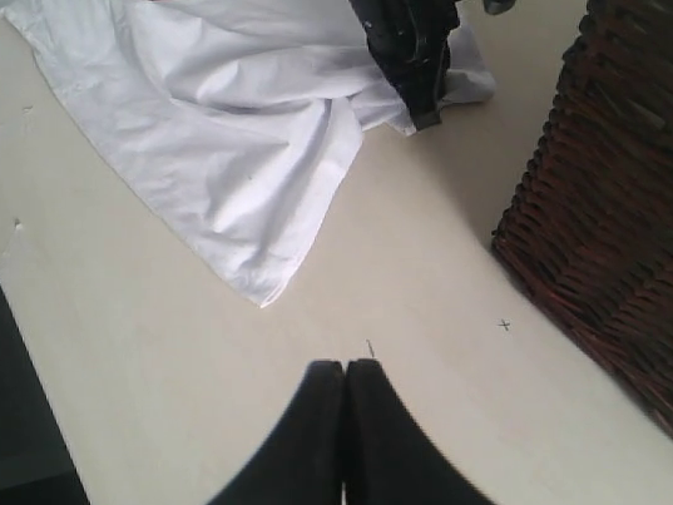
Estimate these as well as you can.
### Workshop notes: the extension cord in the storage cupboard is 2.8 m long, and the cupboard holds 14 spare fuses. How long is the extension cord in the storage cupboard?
2.8 m

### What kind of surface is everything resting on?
A pale, cream-coloured tabletop

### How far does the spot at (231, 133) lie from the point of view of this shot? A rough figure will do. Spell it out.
fifty-four centimetres

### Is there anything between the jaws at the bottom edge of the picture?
No, those jaws look closed with nothing visible in them.

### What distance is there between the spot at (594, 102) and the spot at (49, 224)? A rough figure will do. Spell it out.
forty-two centimetres

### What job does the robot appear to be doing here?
It seems to be handling a piece of cloth, perhaps to fold it or put it in a basket.

